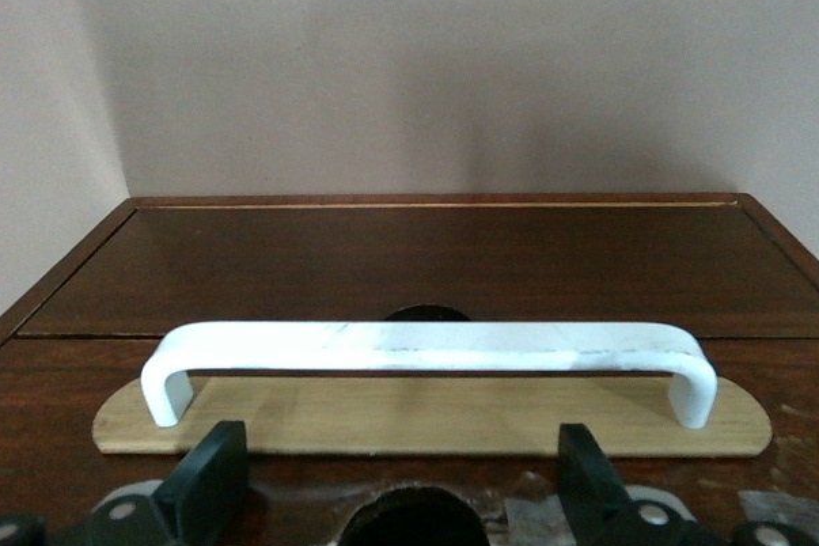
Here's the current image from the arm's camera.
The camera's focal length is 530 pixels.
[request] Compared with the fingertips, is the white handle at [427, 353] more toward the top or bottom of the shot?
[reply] top
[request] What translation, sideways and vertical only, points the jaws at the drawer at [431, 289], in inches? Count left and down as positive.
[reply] (-0.3, -1.6)
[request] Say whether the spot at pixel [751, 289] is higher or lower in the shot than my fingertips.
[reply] higher
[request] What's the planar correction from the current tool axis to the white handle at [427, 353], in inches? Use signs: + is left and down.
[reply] (-0.3, -1.5)
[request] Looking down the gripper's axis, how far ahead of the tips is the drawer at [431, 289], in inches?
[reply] 2.4
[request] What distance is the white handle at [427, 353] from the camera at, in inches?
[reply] 5.5
